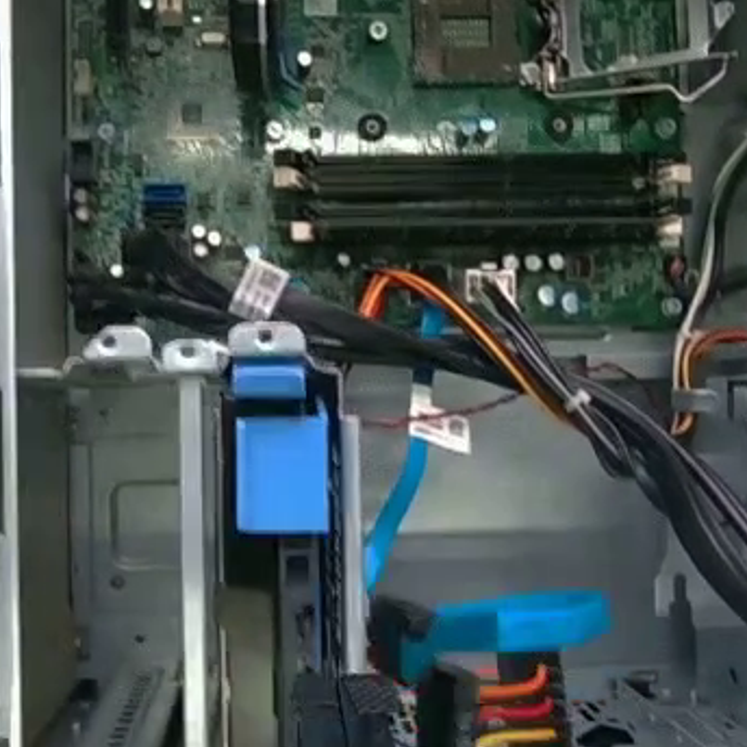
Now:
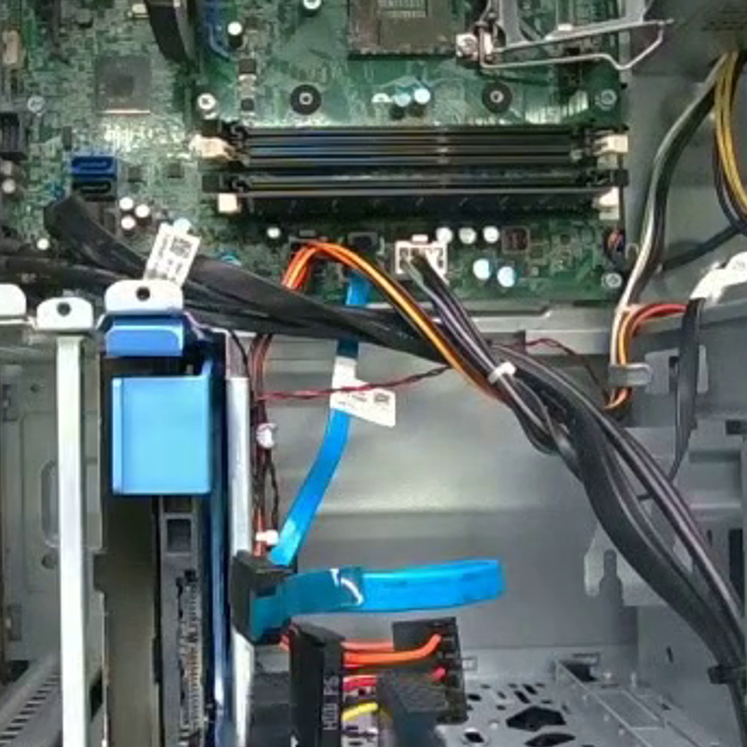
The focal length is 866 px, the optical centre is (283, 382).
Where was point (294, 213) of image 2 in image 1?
[363, 241]
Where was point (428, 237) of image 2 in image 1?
[496, 265]
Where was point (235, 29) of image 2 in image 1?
[304, 58]
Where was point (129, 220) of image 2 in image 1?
[201, 247]
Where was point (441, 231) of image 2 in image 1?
[508, 258]
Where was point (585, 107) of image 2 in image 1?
[645, 135]
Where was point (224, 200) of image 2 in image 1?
[297, 229]
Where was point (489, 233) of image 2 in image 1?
[554, 260]
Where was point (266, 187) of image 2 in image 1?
[336, 215]
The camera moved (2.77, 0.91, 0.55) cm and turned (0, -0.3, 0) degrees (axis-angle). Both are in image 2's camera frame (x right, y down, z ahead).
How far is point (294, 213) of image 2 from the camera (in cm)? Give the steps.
In image 1: (363, 241)
Lens distortion: small
Corrected for the turn = (363, 241) rotated by (0, 0.3, 0) degrees = (368, 241)
Disparity in x = 368 - 294 = 74 px
Pixels from centre = 368 - 283 = 85 px
Depth = (focal length * move right - pixels from centre * move ahead) / disparity = (866 * 2.77 - 85 * 0.55) / 74 = (2398.82 - 46.75) / 74 = 2352.07 / 74 = 31.8 cm
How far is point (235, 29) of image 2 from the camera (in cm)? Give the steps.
In image 1: (304, 58)
Lens distortion: small
Corrected for the turn = (304, 58) rotated by (0, 0.3, 0) degrees = (309, 58)
Disparity in x = 309 - 235 = 74 px
Pixels from centre = 309 - 283 = 26 px
Depth = (focal length * move right - pixels from centre * move ahead) / disparity = (866 * 2.77 - 26 * 0.55) / 74 = (2398.82 - 14.3) / 74 = 2384.52 / 74 = 32.2 cm
